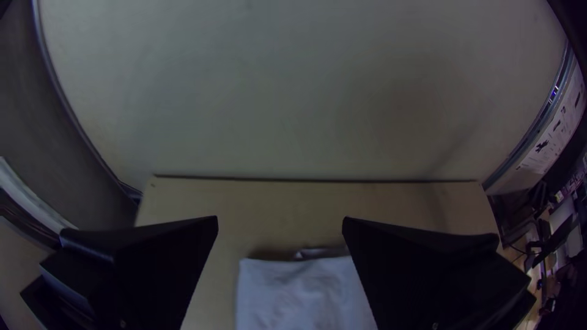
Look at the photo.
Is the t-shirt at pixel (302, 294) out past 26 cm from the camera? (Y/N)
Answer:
Y.
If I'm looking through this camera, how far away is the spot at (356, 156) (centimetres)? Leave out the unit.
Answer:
48.8
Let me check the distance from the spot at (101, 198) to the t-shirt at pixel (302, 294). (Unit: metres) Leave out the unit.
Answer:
0.632
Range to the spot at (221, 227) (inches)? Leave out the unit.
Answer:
17.5
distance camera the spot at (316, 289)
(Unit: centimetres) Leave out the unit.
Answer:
37.8
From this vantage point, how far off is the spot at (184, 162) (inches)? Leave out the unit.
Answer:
19.2
